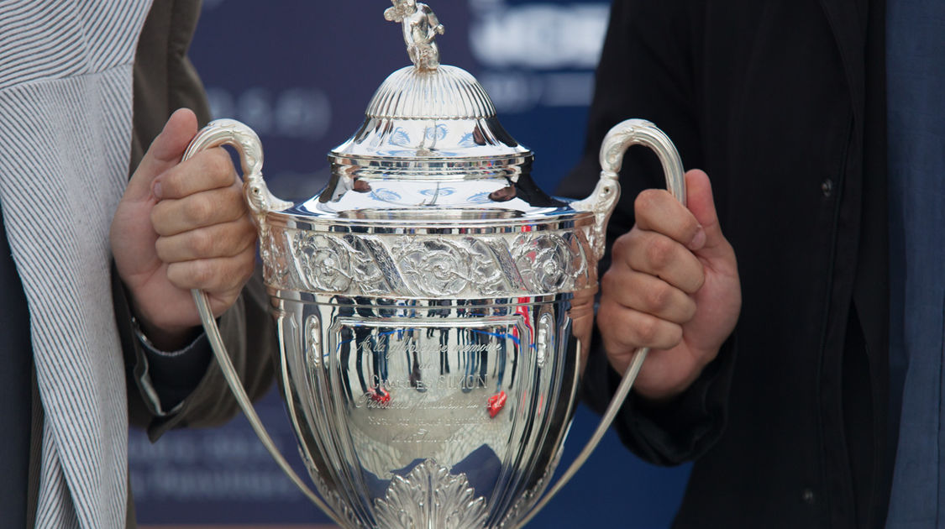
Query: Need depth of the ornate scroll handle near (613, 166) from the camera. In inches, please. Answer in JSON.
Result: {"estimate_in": 32.8}
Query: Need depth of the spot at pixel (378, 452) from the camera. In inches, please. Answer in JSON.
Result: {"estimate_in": 32.1}
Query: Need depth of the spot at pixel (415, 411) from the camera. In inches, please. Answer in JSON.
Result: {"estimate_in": 31.6}
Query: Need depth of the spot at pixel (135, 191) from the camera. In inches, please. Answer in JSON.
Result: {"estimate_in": 33.3}
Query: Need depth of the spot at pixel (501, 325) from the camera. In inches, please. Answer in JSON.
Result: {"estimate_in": 31.5}
